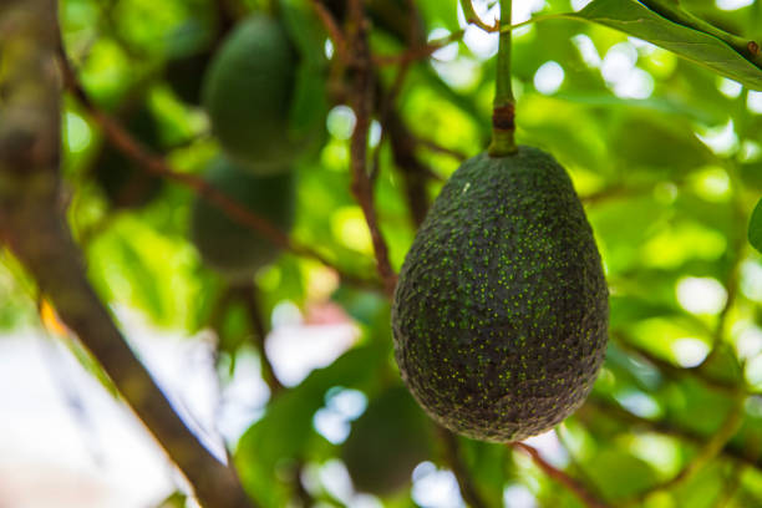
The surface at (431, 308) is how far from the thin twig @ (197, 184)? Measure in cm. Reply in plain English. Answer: It comes to 26.5 centimetres.
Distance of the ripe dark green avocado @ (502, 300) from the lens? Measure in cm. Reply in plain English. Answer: Looks like 43.4 centimetres.
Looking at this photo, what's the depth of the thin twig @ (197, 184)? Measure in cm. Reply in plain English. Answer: 67.3 centimetres, roughly.
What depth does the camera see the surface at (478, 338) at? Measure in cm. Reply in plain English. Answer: The surface at (478, 338) sits about 43.2 centimetres away.
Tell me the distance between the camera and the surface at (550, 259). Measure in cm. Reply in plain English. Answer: The surface at (550, 259) sits about 43.8 centimetres away.
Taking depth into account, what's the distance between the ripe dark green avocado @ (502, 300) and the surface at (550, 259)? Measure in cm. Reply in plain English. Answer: The distance is about 2.3 centimetres.
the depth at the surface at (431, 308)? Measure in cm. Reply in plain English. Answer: 44.1 centimetres, roughly.
